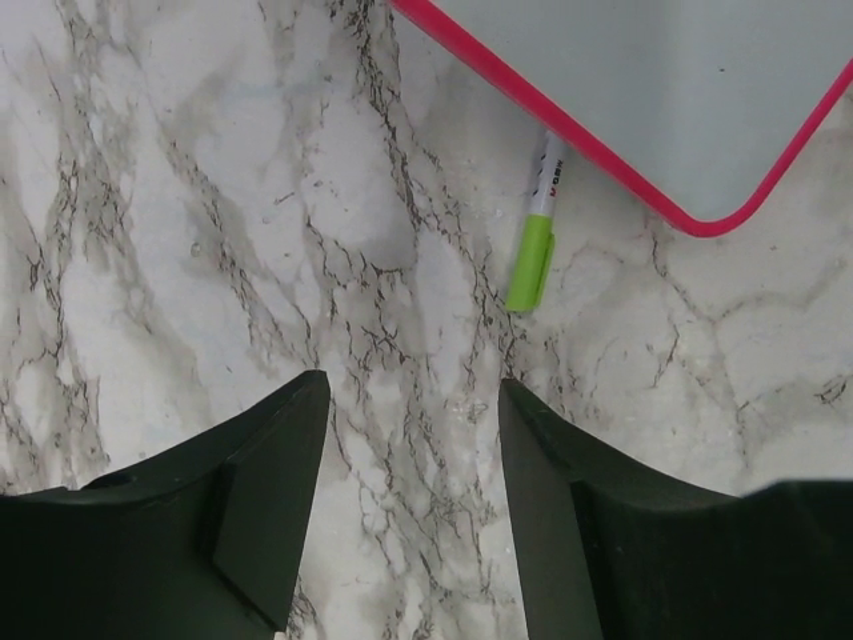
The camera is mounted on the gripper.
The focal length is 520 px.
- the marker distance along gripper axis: 89 mm
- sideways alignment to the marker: right by 52 mm
